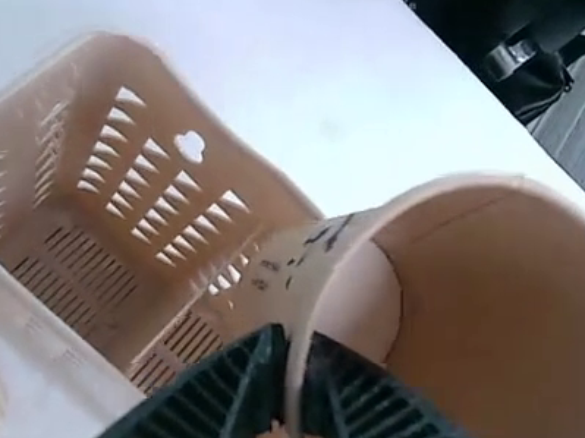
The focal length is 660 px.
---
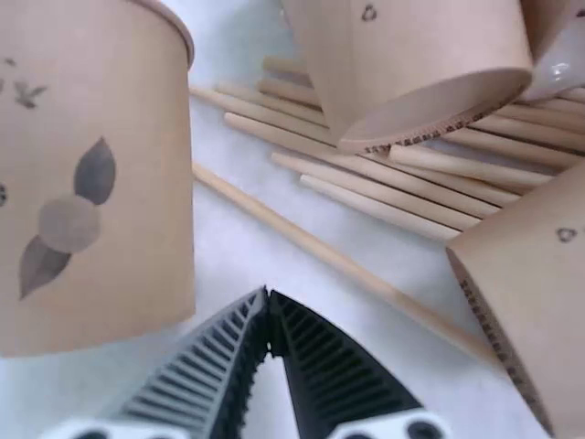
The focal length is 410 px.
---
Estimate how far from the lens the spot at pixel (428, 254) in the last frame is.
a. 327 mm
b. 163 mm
b. 163 mm
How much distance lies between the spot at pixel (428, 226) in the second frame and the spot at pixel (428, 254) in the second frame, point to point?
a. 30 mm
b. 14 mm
b. 14 mm
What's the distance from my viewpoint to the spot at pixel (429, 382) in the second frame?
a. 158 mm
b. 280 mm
a. 158 mm
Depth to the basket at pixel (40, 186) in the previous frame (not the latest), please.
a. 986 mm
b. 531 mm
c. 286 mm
c. 286 mm
